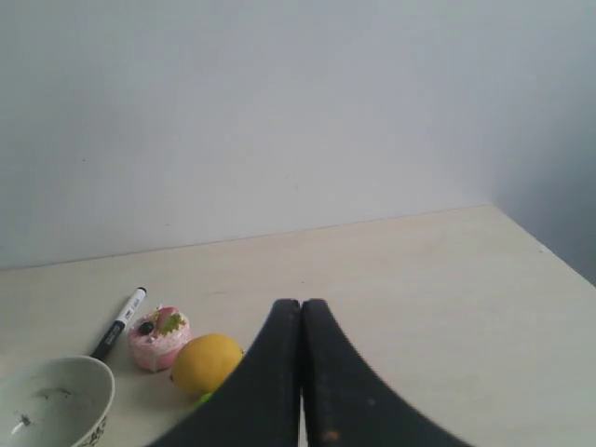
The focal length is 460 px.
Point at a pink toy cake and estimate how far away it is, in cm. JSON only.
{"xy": [159, 338], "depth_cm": 49.0}
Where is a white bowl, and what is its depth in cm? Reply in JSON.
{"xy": [51, 400], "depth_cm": 45.1}
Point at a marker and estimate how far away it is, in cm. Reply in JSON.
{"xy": [120, 322], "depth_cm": 56.0}
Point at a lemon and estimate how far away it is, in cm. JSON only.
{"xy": [207, 364], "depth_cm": 43.7}
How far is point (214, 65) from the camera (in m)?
0.612
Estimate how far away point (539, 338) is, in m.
0.502
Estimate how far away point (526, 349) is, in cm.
49.0
